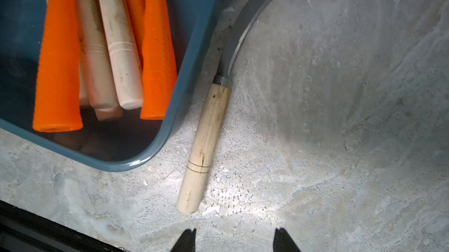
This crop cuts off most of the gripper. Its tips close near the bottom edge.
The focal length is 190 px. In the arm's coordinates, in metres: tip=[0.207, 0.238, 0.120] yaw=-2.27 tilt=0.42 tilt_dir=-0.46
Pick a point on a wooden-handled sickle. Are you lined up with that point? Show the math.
Wooden-handled sickle: pixel (203, 144)
Where the gripper would land: (242, 175)
Error right in the image ≈ -0.037 m
Error up in the image ≈ 0.034 m
Image right, in the arm's axes = (cos(yaw), sin(yaw)) = (cos(-2.27), sin(-2.27)) = (-0.644, -0.765)
Image up, in the arm's axes = (-sin(yaw), cos(yaw)) = (0.765, -0.644)
Move = error right × image right + error up × image up = -0.037 × (-0.644, -0.765) + 0.034 × (0.765, -0.644) = (0.050, 0.006) m
Target = tip + move = (0.207, 0.238) + (0.050, 0.006) = (0.257, 0.244) m
Length of the move = √(0.050² + 0.006²) = 0.050 m
Lined up (within 0.02 m)? 0.050 ≥ 0.02, so no
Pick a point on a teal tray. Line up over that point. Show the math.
Teal tray: pixel (190, 53)
Where the gripper would land: (242, 175)
Error right in the image ≈ -0.034 m
Error up in the image ≈ 0.099 m
Image right, in the arm's axes = (cos(yaw), sin(yaw)) = (cos(-2.27), sin(-2.27)) = (-0.644, -0.765)
Image up, in the arm's axes = (-sin(yaw), cos(yaw)) = (0.765, -0.644)
Move = error right × image right + error up × image up = -0.034 × (-0.644, -0.765) + 0.099 × (0.765, -0.644) = (0.098, -0.038) m
Target = tip + move = (0.207, 0.238) + (0.098, -0.038) = (0.305, 0.200) m
Length of the move = √(0.098² + (-0.038)²) = 0.105 m
Lined up already (within 0.02 m)? 0.105 ≥ 0.02, so no
